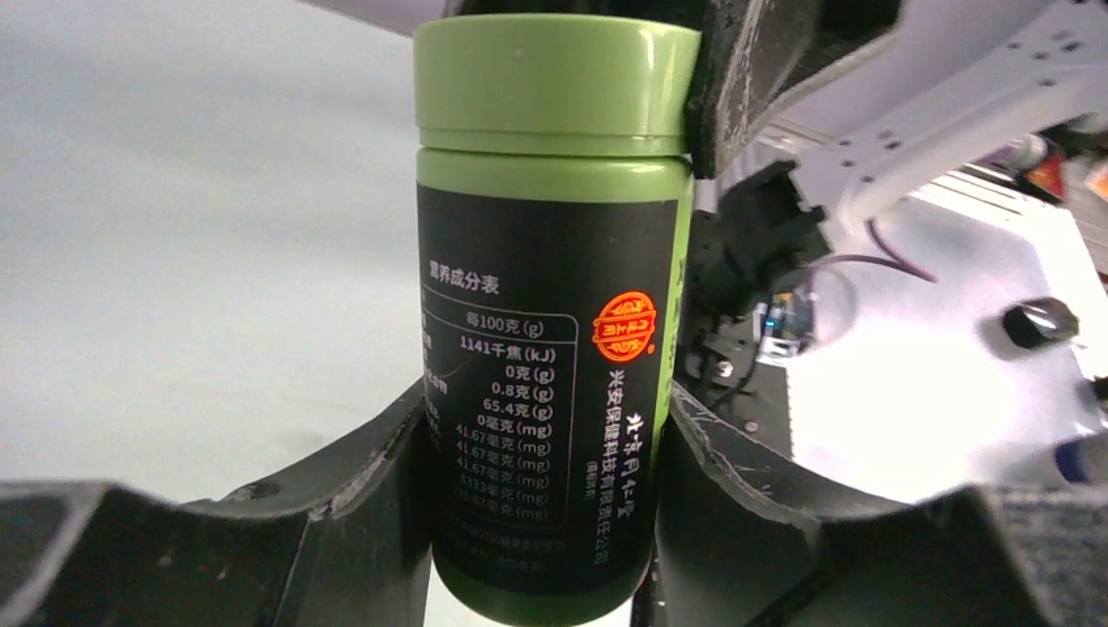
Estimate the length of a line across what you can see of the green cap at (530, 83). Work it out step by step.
Real span ≈ 4.1 cm
Edges: (415, 79), (687, 89)
Span in pixels = √((687 − 415)² + (89 − 79)²) = 272 px
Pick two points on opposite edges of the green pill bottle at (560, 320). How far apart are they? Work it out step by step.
Real span ≈ 4.4 cm
Edges: (422, 315), (676, 325)
Span in pixels = √((676 − 422)² + (325 − 315)²) = 254 px
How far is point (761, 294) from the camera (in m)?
0.49
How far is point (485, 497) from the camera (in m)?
0.10
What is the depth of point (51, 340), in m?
0.38
